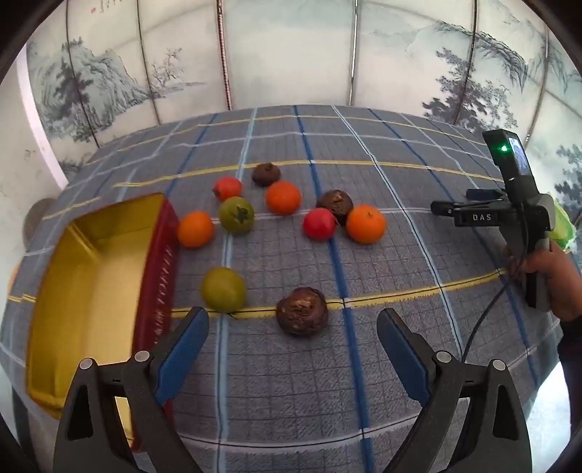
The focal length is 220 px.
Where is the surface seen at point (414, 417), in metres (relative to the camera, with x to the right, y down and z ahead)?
(0.099, 0.138, 0.119)

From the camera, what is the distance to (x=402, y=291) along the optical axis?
7.76 inches

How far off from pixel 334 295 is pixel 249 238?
126mm

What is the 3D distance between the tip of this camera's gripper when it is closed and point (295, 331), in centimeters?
5.7

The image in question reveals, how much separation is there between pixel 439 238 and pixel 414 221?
0.040m

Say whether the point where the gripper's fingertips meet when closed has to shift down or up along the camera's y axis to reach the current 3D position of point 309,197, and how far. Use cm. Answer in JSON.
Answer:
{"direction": "up", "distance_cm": 10.3}

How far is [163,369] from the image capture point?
6.3 centimetres

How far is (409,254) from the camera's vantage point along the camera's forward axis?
0.223 metres

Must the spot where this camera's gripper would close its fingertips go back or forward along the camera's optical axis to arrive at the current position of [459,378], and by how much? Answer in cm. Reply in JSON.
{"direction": "back", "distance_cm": 7.9}

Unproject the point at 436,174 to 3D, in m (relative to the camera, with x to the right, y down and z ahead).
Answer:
(0.250, -0.125, 0.314)

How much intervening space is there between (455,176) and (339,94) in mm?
666

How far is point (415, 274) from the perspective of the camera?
0.206 meters

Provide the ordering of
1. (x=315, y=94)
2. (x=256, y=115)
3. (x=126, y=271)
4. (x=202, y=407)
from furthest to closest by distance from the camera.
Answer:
(x=315, y=94), (x=256, y=115), (x=126, y=271), (x=202, y=407)

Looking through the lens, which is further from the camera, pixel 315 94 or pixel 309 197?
pixel 315 94

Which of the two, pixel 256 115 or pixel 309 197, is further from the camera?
pixel 256 115

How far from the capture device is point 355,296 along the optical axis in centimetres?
20.3

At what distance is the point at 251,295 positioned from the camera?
22.1 centimetres

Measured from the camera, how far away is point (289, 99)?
2.477 ft

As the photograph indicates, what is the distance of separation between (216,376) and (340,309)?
5.11 inches

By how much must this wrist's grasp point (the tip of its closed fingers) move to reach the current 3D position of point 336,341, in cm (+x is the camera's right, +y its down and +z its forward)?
(3.9, 4.7, 4.7)

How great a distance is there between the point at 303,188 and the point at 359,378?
10.35 inches

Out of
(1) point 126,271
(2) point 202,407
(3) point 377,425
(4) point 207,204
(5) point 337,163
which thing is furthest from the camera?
(5) point 337,163

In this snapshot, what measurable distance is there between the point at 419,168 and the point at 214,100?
0.838 m

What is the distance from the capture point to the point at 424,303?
0.605ft

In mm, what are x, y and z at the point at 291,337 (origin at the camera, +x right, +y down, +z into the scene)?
(0, 81, 186)

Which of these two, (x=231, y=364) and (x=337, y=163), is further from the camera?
(x=337, y=163)

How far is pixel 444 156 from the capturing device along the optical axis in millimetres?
352
